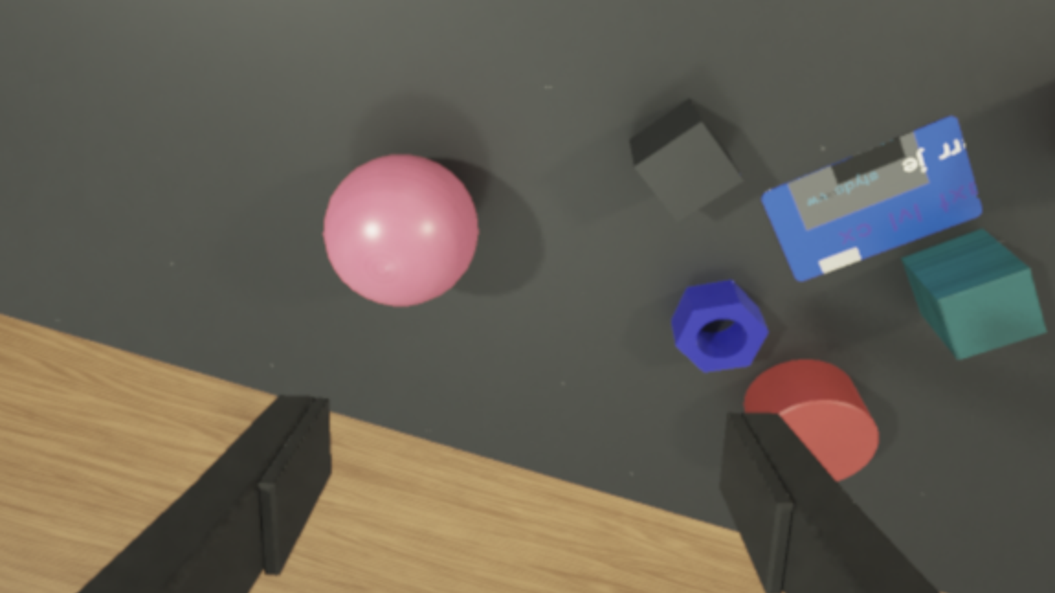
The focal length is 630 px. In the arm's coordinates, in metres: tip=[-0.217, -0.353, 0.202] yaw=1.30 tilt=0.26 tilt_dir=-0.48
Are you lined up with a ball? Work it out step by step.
Ball: pixel (400, 230)
Going straight down, the gripper lands at: (561, 100)
Gap right in the image ≈ -0.059 m
Gap up in the image ≈ -0.037 m
Image right, in the arm's axes = (cos(yaw), sin(yaw)) = (cos(1.30), sin(1.30)) = (0.267, 0.964)
Image up, in the arm's axes = (-sin(yaw), cos(yaw)) = (-0.964, 0.267)
Move = gap right * image right + gap up * image up = -0.059 * (0.267, 0.964) + (-0.037) * (-0.964, 0.267) = (0.020, -0.067) m
New position = tip + move = (-0.217, -0.353) + (0.020, -0.067) = (-0.197, -0.420) m
Length of the move = sqrt(0.020^2 + (-0.067)^2) = 0.070 m
Lined up (within 0.02 m)? 0.070 >= 0.02, so no
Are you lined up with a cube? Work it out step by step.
Cube: pixel (683, 160)
Going straight down, the gripper lands at: (561, 100)
Gap right in the image ≈ 0.052 m
Gap up in the image ≈ -0.014 m
Image right, in the arm's axes = (cos(yaw), sin(yaw)) = (cos(1.30), sin(1.30)) = (0.267, 0.964)
Image up, in the arm's axes = (-sin(yaw), cos(yaw)) = (-0.964, 0.267)
Move = gap right * image right + gap up * image up = 0.052 * (0.267, 0.964) + (-0.014) * (-0.964, 0.267) = (0.027, 0.046) m
New position = tip + move = (-0.217, -0.353) + (0.027, 0.046) = (-0.190, -0.307) m
Length of the move = sqrt(0.027^2 + 0.046^2) = 0.053 m
Lined up (within 0.02 m)? 0.053 >= 0.02, so no
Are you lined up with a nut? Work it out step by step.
Nut: pixel (723, 342)
Going straight down, the gripper lands at: (561, 100)
Gap right in the image ≈ 0.090 m
Gap up in the image ≈ -0.122 m
Image right, in the arm's axes = (cos(yaw), sin(yaw)) = (cos(1.30), sin(1.30)) = (0.267, 0.964)
Image up, in the arm's axes = (-sin(yaw), cos(yaw)) = (-0.964, 0.267)
Move = gap right * image right + gap up * image up = 0.090 * (0.267, 0.964) + (-0.122) * (-0.964, 0.267) = (0.142, 0.054) m
New position = tip + move = (-0.217, -0.353) + (0.142, 0.054) = (-0.075, -0.299) m
Length of the move = sqrt(0.142^2 + 0.054^2) = 0.152 m
Lined up (within 0.02 m)? 0.152 >= 0.02, so no
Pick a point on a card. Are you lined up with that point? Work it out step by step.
Card: pixel (874, 201)
Going straight down, the gripper lands at: (561, 100)
Gap right in the image ≈ 0.147 m
Gap up in the image ≈ -0.041 m
Image right, in the arm's axes = (cos(yaw), sin(yaw)) = (cos(1.30), sin(1.30)) = (0.267, 0.964)
Image up, in the arm's axes = (-sin(yaw), cos(yaw)) = (-0.964, 0.267)
Move = gap right * image right + gap up * image up = 0.147 * (0.267, 0.964) + (-0.041) * (-0.964, 0.267) = (0.079, 0.131) m
New position = tip + move = (-0.217, -0.353) + (0.079, 0.131) = (-0.138, -0.222) m
Length of the move = sqrt(0.079^2 + 0.131^2) = 0.153 m
Lined up (within 0.02 m)? 0.153 >= 0.02, so no
